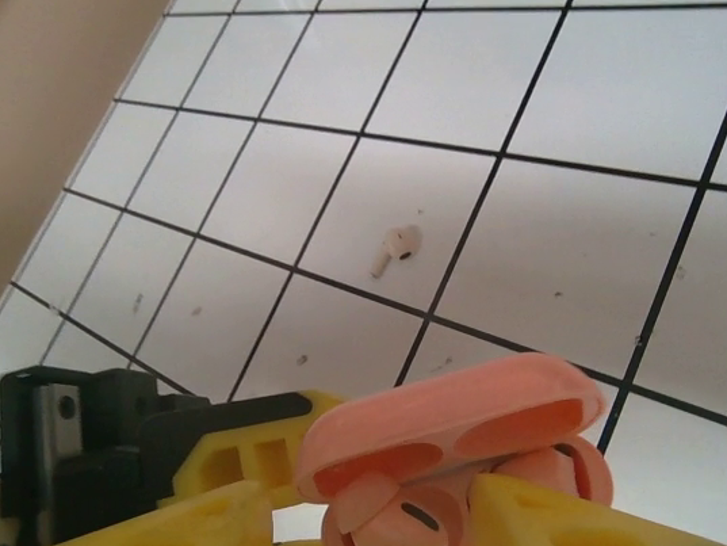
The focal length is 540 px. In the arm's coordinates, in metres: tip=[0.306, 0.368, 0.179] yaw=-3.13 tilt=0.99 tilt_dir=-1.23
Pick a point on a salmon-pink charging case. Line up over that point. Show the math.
Salmon-pink charging case: at (452, 419)
Going straight down, the gripper lands at: (389, 510)
Error right in the image ≈ 0.016 m
Error up in the image ≈ 0.014 m
Image right, in the arm's axes = (cos(yaw), sin(yaw)) = (cos(-3.13), sin(-3.13)) = (-1.000, -0.012)
Image up, in the arm's axes = (-sin(yaw), cos(yaw)) = (0.012, -1.000)
Move = error right · image right + error up · image up = 0.016 · (-1.000, -0.012) + 0.014 · (0.012, -1.000) = (-0.016, -0.014) m
New position = tip + move = (0.306, 0.368) + (-0.016, -0.014) = (0.290, 0.354) m
Distance to move = √((-0.016)² + (-0.014)²) = 0.021 m
Lined up before moving (within 0.02 m)? 0.021 ≥ 0.02, so no
